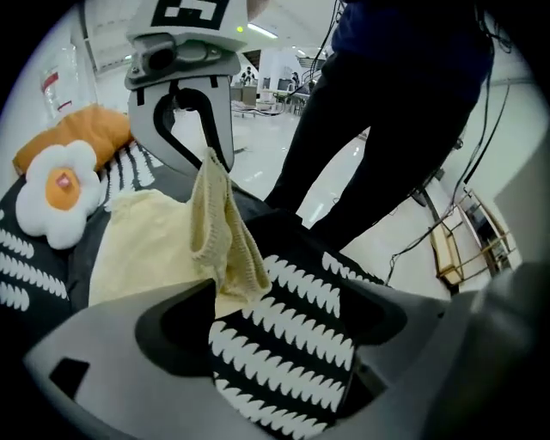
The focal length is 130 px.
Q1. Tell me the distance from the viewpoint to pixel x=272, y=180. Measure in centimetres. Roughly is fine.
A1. Approximately 108 cm.

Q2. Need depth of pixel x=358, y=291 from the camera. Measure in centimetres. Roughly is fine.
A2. Looks like 7 cm.

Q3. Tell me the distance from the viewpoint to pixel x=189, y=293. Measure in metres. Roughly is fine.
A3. The camera is 0.06 m from pixel x=189, y=293.

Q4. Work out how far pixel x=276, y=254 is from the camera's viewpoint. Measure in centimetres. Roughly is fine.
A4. About 22 cm.

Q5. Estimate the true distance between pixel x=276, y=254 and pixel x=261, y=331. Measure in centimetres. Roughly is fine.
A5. It's about 12 cm.

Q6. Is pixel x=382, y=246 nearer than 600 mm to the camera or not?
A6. no

